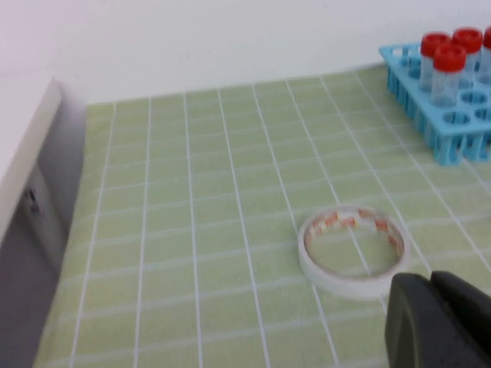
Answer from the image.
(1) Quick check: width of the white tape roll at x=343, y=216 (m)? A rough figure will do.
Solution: 0.10 meters
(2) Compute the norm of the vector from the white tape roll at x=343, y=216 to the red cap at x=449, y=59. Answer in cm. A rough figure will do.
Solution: 20 centimeters
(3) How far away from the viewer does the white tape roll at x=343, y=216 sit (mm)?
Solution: 463 millimeters
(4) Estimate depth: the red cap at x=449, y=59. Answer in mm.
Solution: 484 millimeters
